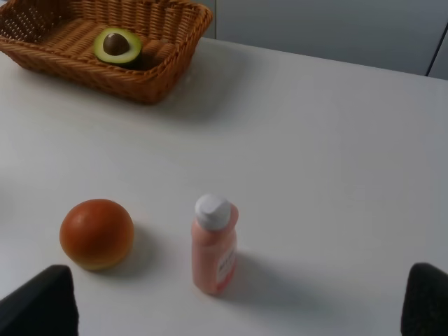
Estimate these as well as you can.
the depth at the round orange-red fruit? approximately 372 mm
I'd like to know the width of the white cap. approximately 26 mm
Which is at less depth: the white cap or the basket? the white cap
